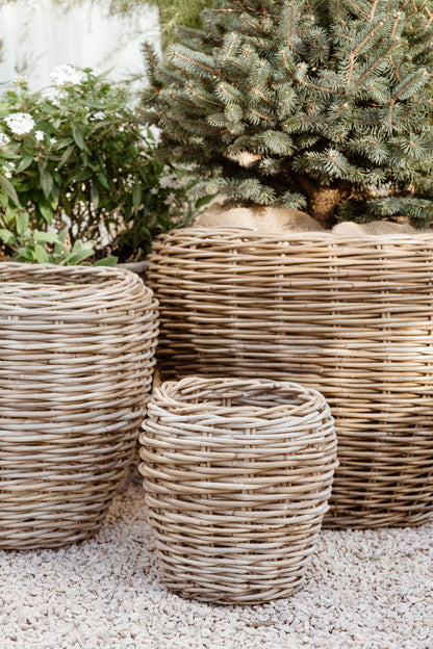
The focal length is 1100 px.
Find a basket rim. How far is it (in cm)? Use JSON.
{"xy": [233, 386], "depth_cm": 211.8}
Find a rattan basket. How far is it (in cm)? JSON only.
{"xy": [235, 485], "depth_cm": 188.4}
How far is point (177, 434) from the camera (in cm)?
191.7
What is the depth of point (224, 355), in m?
2.259
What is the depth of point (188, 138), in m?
2.504
